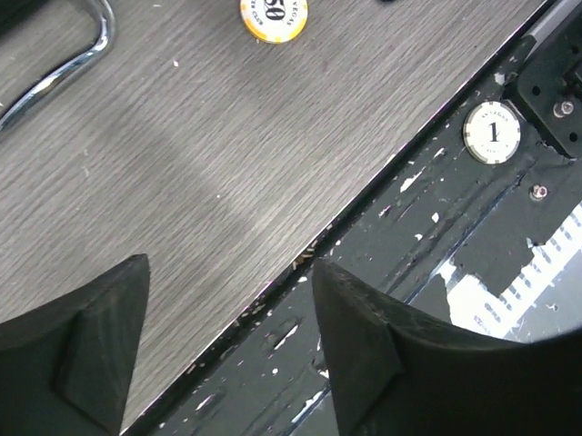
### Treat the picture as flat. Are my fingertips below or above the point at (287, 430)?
above

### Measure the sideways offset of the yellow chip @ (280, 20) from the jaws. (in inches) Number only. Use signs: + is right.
1.2

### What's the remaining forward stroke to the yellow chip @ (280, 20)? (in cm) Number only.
15.2

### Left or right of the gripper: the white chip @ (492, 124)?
right

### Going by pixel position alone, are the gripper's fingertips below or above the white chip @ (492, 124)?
below

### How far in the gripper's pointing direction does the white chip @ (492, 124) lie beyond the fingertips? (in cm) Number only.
12.6

